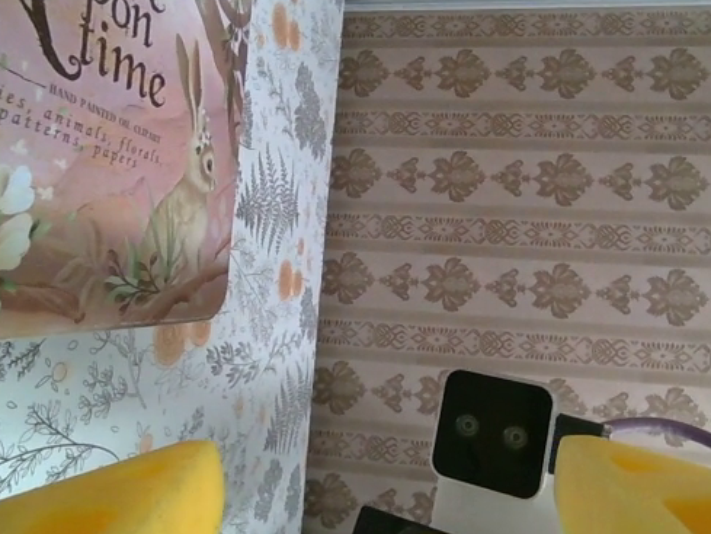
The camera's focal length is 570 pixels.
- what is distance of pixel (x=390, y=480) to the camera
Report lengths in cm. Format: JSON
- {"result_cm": 70.4}
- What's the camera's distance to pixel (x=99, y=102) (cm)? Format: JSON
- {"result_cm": 15.1}
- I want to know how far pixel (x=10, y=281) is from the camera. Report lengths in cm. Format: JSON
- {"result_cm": 12.6}
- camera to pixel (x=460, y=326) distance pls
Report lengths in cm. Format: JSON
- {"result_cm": 71.0}
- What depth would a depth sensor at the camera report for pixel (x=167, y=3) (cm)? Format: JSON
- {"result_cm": 17.7}
